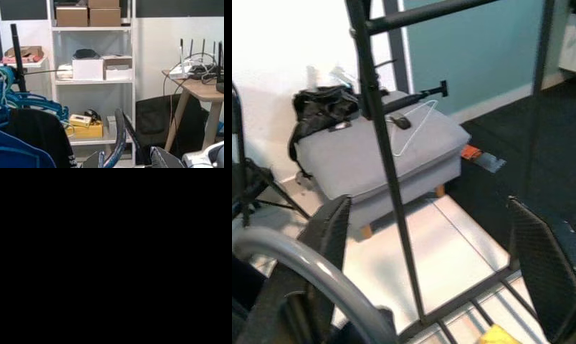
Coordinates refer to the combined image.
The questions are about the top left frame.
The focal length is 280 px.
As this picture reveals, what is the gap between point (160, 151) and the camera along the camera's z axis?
0.337 feet

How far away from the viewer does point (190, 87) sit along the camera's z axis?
133.9cm

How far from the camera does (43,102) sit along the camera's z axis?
0.767 meters

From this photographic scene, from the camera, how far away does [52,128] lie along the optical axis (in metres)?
0.746

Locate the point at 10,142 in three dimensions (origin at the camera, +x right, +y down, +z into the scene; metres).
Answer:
(-0.184, 0.105, 0.487)

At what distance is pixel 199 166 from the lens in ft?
0.837

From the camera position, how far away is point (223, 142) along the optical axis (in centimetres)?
27.6

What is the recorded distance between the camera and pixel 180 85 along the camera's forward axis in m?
1.411

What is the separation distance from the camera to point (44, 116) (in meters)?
0.733

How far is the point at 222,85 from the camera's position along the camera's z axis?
121.1cm
